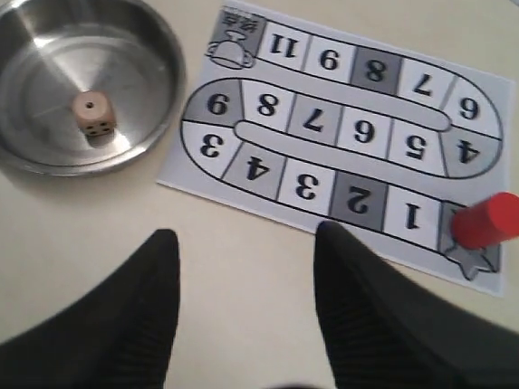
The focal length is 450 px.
the paper game board near (x=339, y=128) to the steel bowl near (x=40, y=64) straight line = 279 millimeters
the tan die physical width = 30 millimeters
